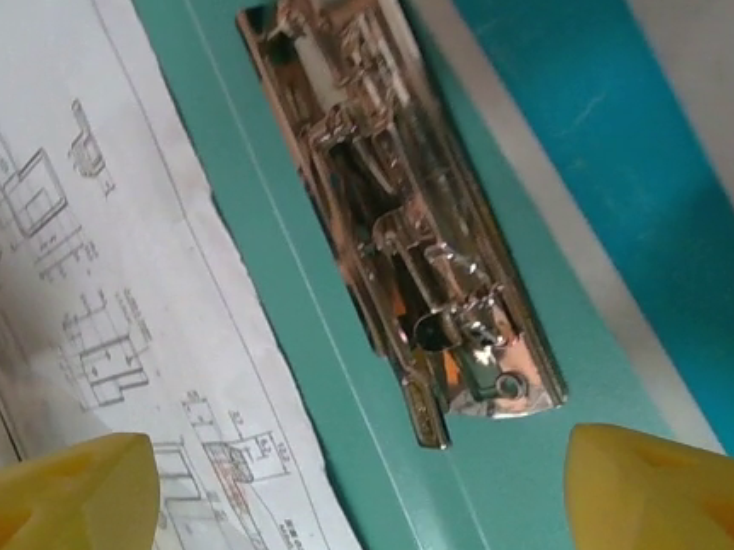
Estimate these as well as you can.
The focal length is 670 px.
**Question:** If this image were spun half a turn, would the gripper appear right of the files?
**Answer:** no

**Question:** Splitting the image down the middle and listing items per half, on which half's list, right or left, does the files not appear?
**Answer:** right

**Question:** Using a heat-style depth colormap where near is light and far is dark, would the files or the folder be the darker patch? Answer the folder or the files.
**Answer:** the files

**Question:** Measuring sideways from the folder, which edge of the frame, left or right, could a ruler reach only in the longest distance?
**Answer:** right

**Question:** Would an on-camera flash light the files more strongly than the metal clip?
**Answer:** no

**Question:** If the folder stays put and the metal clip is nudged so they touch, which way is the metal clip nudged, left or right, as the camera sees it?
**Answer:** left

